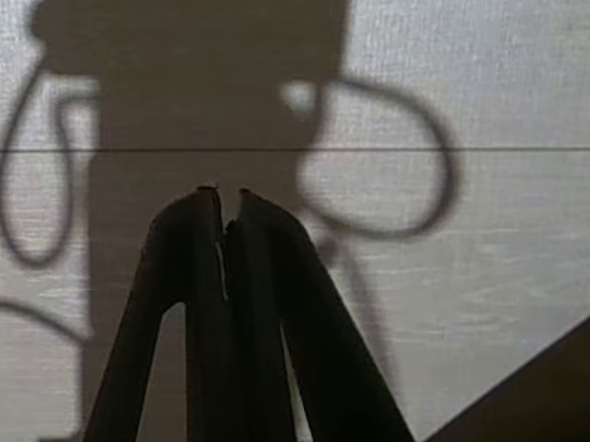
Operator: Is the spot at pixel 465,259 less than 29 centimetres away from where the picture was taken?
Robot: no
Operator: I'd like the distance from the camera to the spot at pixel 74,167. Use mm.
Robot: around 436 millimetres
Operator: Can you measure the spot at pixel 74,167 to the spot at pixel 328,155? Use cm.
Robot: around 11.5 centimetres
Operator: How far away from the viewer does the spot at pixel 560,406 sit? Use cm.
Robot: around 51.5 centimetres
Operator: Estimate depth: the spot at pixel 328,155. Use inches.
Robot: around 17.8 inches
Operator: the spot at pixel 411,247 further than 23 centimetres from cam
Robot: yes
